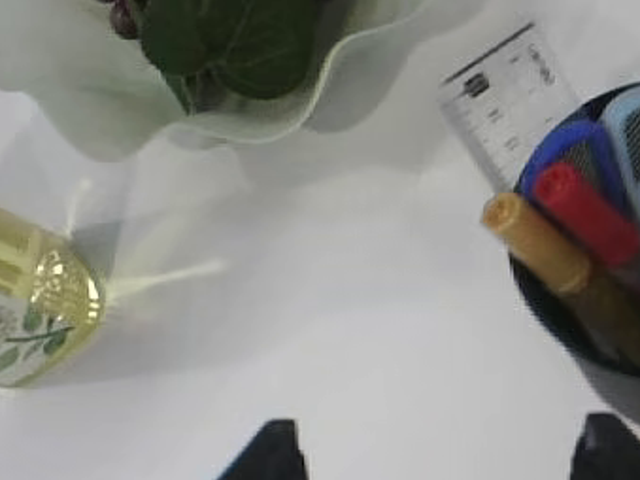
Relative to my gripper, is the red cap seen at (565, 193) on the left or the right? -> right
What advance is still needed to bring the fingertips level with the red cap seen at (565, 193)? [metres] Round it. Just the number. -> 0.11
